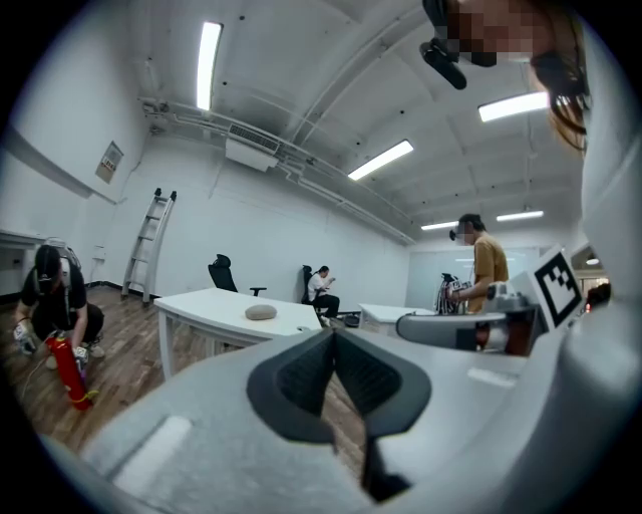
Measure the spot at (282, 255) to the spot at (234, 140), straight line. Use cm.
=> 217 cm.
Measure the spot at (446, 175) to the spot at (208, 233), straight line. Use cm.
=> 488 cm.
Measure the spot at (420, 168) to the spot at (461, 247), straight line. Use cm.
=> 269 cm.
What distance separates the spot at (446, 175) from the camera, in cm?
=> 261 cm.
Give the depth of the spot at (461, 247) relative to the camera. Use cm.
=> 357 cm.
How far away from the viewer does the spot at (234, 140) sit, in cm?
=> 178 cm.
